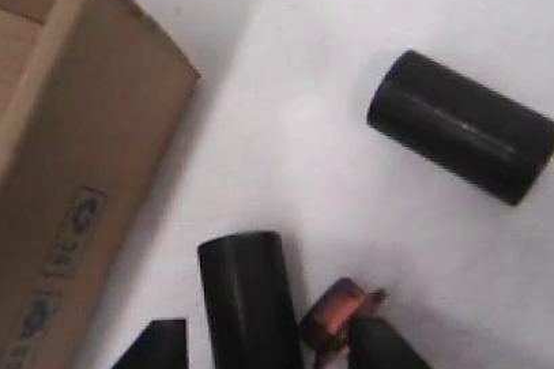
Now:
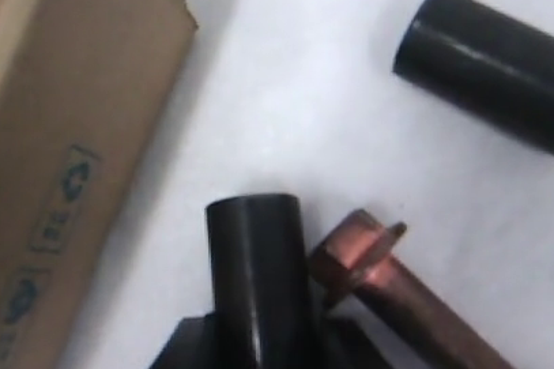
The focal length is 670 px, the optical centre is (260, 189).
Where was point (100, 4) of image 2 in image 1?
[106, 69]
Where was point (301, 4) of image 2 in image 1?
[291, 60]
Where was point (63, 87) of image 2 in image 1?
[73, 139]
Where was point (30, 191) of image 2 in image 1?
[43, 226]
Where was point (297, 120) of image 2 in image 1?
[284, 163]
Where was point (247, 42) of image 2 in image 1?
[242, 92]
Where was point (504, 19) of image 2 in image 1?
[465, 82]
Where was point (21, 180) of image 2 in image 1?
[35, 217]
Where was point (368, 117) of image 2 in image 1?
[347, 163]
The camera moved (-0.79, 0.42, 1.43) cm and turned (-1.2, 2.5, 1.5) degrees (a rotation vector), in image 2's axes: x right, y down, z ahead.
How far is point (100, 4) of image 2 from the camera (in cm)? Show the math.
Same point in image 1: (106, 69)
Lens distortion: small
Without the rotation = (106, 69) rotated by (1.2, -2.5, -1.5) degrees = (71, 58)
Parallax in y = 58 - 4 = 54 px
Pixels from centre = 58 - 189 = -131 px
Depth = (focal length * move down - pixels from centre * move ahead) / parallax = (670 * 0.42 - (-131) * 1.43) / 54 = (281.4 - (-187.33)) / 54 = 468.73 / 54 = 8.7 cm
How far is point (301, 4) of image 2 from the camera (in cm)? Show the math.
Same point in image 1: (291, 60)
Lens distortion: small
Without the rotation = (291, 60) rotated by (1.2, -2.5, -1.5) degrees = (258, 45)
Parallax in x = 258 - 301 = -43 px
Pixels from centre = 258 - 260 = -2 px
Depth = (focal length * move right - pixels from centre * move ahead) / parallax = (670 * (-0.79) - (-2) * 1.43) / (-43) = (-529.3 - (-2.86)) / (-43) = -526.44 / (-43) = 12.2 cm
